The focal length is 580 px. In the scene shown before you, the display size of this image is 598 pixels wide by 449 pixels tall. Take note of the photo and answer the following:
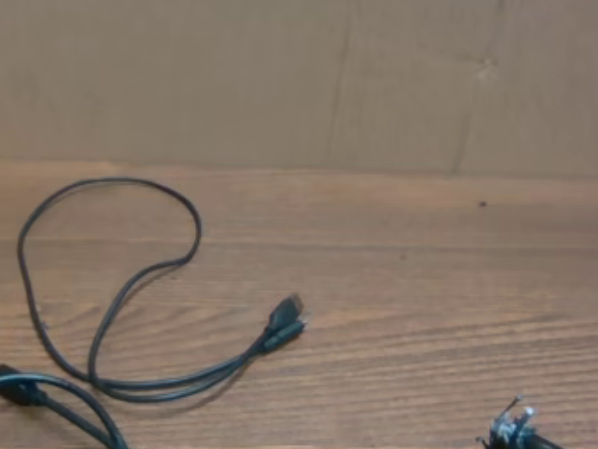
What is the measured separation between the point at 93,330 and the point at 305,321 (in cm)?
14.3

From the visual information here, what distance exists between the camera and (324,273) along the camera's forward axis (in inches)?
18.03

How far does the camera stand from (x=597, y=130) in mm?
685

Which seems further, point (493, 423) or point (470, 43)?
point (470, 43)

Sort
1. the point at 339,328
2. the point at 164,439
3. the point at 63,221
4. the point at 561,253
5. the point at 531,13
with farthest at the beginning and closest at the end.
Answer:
the point at 531,13 > the point at 561,253 > the point at 63,221 > the point at 339,328 > the point at 164,439

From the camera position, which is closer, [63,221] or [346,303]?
[346,303]

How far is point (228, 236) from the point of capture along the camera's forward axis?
19.30 inches

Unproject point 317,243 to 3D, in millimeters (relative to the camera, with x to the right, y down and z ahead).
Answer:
(14, 16, 497)

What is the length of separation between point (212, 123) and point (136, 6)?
0.137m

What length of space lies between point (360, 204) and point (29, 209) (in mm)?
309

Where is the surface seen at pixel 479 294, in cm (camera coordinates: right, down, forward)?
(13.4, 5.4, 45.9)

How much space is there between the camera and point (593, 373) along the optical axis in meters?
0.395

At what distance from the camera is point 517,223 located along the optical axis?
0.578m

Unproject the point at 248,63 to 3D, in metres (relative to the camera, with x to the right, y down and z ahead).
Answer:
(-0.053, -0.161, 0.582)

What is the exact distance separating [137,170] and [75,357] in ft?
0.949

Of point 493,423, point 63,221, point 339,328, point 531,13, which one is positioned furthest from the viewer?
point 531,13

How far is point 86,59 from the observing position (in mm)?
552

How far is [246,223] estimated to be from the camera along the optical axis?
0.514 meters

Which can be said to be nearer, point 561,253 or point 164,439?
point 164,439

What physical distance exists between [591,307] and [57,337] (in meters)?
0.387

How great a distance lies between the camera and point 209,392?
327 millimetres

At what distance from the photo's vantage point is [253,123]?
612 millimetres

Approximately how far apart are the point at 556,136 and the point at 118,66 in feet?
1.559
